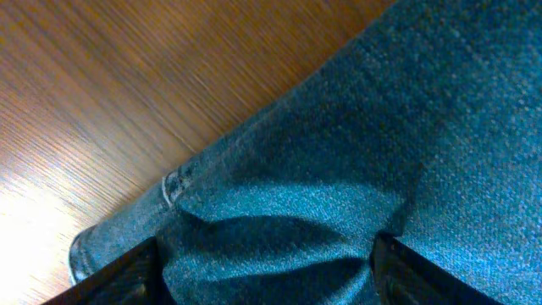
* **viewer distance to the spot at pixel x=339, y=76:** 9.6cm
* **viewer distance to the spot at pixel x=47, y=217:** 13.5cm
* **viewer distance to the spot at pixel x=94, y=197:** 12.9cm
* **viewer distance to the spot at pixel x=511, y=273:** 11.1cm
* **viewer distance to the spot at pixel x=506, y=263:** 10.9cm
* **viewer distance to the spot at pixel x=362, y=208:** 10.3cm
